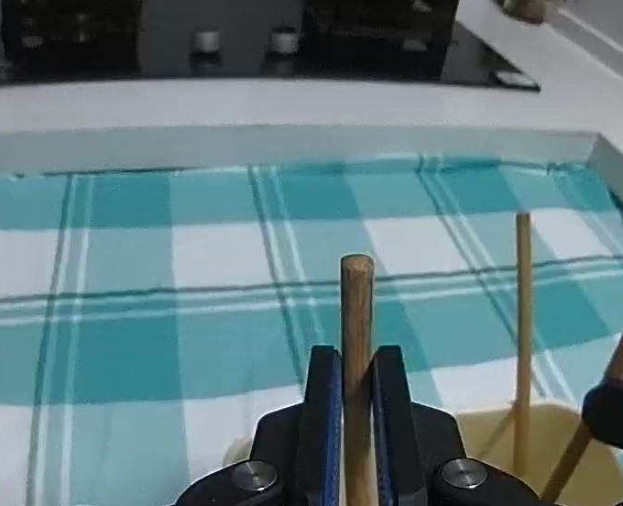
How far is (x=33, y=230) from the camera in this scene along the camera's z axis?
0.43 meters

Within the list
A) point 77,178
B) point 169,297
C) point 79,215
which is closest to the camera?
point 169,297

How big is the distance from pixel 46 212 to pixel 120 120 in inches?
4.22

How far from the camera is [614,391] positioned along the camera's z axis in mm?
129

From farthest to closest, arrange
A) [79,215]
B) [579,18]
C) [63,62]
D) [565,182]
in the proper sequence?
[579,18] → [565,182] → [63,62] → [79,215]

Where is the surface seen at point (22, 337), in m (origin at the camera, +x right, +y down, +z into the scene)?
(-0.202, 0.061, 0.356)

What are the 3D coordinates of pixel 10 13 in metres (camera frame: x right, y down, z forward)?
(-0.377, -0.287, 0.582)

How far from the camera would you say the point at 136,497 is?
28.7 centimetres

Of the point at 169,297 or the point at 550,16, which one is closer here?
the point at 169,297

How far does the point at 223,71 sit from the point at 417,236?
0.882 feet

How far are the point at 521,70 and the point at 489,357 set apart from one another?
0.50 metres

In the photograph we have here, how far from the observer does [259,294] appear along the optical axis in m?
0.42

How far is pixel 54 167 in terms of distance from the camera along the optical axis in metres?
0.48

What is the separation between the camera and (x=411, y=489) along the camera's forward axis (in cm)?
7.5

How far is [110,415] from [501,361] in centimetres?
27.3

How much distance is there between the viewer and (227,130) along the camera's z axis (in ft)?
1.66

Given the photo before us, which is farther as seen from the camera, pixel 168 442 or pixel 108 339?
pixel 108 339

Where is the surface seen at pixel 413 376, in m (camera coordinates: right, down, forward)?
(0.069, 0.085, 0.378)

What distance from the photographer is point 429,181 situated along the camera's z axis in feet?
1.84

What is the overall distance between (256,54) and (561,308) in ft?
1.41

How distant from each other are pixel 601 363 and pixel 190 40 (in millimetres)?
560

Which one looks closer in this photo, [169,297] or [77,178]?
[169,297]

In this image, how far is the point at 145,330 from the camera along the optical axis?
0.38 metres
